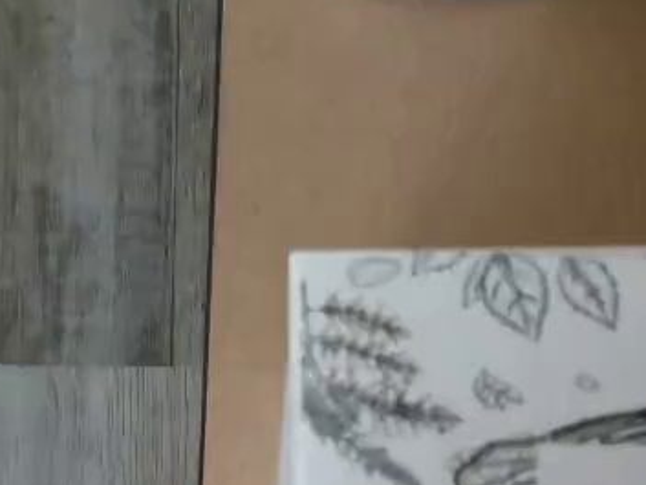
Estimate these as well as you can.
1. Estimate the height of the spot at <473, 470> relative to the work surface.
~18.5 centimetres
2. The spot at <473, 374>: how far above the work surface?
~18.5 centimetres
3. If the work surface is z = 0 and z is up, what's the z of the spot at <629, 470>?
~18.6 centimetres
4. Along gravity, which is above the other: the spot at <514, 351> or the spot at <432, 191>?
The spot at <514, 351>
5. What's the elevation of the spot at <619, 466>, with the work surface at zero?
~18.6 centimetres
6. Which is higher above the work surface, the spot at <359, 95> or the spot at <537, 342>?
The spot at <537, 342>
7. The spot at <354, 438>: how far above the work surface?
~18.4 centimetres
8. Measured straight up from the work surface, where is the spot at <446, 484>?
~18.5 centimetres
